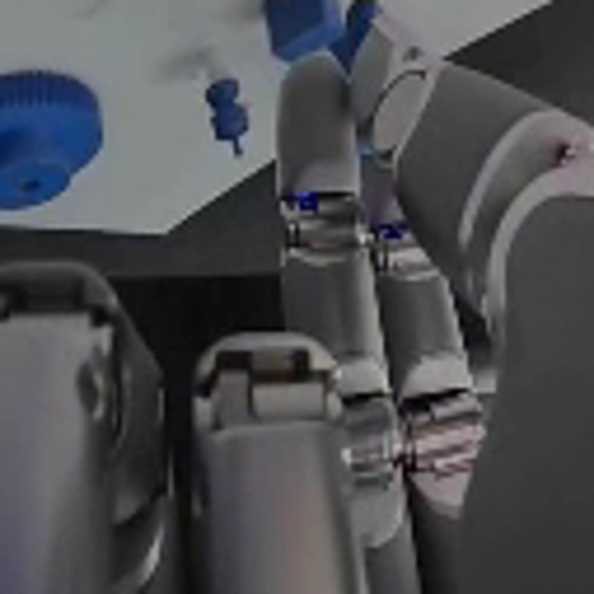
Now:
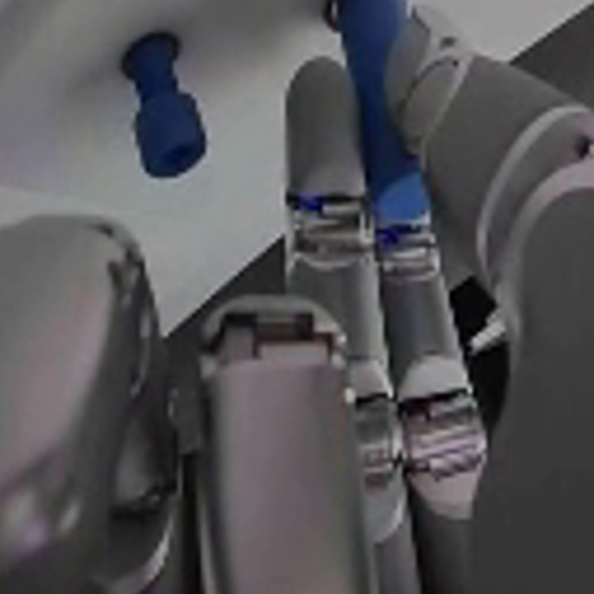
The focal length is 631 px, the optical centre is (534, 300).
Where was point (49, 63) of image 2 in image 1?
out of view
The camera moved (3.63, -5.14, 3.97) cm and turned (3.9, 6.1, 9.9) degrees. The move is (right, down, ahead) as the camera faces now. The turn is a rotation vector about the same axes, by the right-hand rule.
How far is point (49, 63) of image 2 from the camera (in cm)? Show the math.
In image 1: out of view, so can't triangulate
Depth by eye ≈ 9.2 cm
